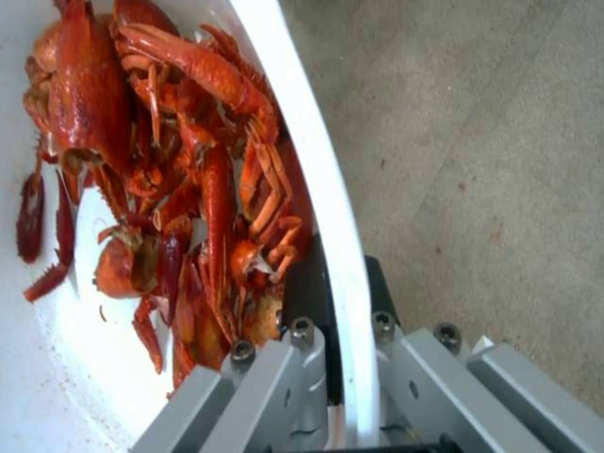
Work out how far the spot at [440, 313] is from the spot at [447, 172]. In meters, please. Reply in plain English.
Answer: Measured in 3D, the distance from the spot at [440, 313] to the spot at [447, 172] is 0.234 m.
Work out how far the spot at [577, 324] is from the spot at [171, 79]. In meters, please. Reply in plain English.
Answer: Measured in 3D, the distance from the spot at [577, 324] to the spot at [171, 79] is 0.818 m.
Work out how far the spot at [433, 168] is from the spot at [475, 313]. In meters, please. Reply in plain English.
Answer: Measured in 3D, the distance from the spot at [433, 168] to the spot at [475, 313] is 0.255 m.
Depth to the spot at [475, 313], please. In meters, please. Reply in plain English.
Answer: The z-distance from the camera to the spot at [475, 313] is 0.665 m.
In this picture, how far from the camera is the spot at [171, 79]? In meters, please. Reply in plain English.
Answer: In this image, the depth of the spot at [171, 79] is roughly 0.126 m.
